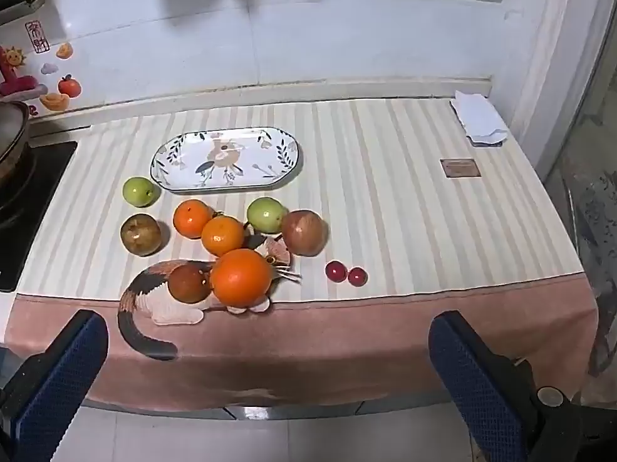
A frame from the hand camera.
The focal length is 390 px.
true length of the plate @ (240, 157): 281 mm
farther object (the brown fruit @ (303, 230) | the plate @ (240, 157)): the plate
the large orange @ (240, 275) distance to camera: 502 mm
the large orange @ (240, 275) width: 82 mm
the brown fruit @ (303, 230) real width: 66 mm
